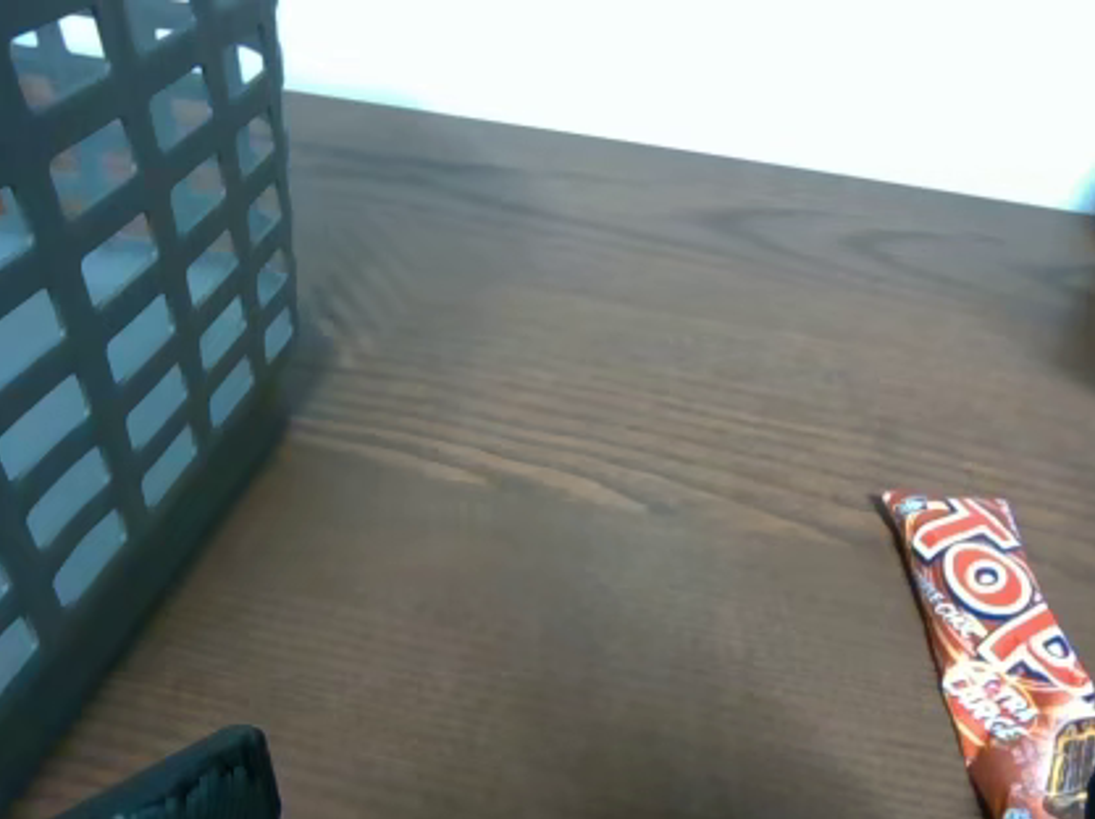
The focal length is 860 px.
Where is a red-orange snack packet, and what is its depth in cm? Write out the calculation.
Location: (1033, 733)
Edge pixels: (958, 732), (1090, 688)
Apparent size = sqrt((1090 - 958)^2 + (732 - 688)^2) = 139 px
True size: about 4.1 cm
Distance from the camera = focal length * true size / apparent size = 860 * 4.1 / 139 = 25.4 cm
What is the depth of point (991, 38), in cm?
52.4
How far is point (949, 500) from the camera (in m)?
0.321
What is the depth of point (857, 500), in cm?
34.1
